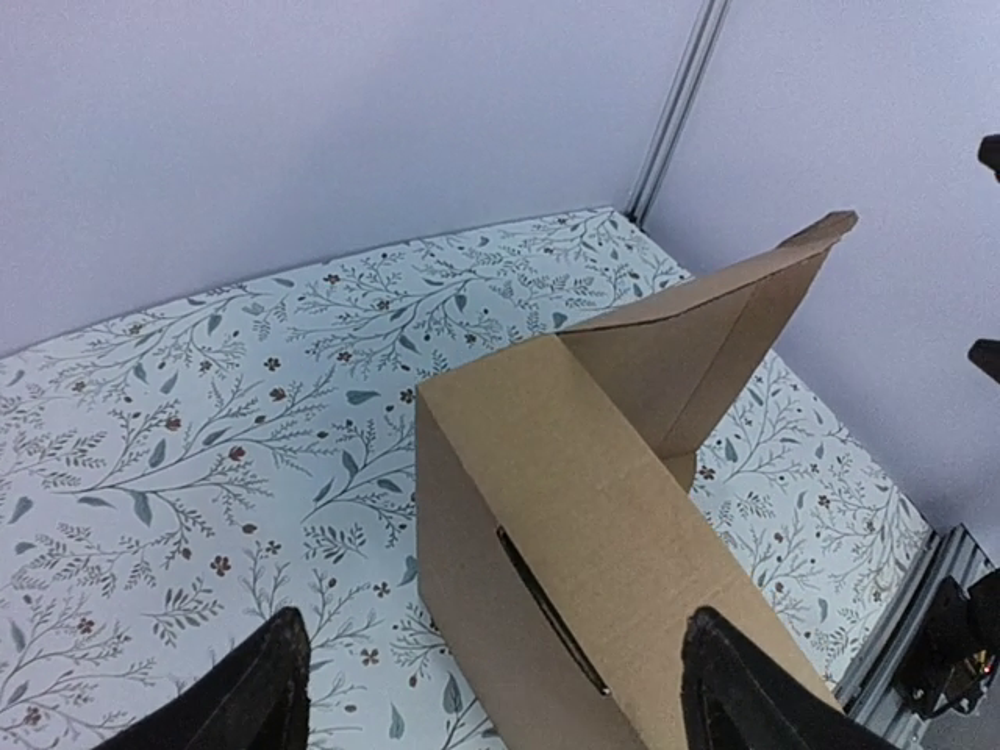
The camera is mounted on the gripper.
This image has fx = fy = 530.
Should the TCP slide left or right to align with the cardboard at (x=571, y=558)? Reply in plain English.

That's right.

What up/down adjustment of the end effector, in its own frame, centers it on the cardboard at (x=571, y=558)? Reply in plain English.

The gripper should go 3.0 centimetres down.

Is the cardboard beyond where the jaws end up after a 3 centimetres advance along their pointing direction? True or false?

True.

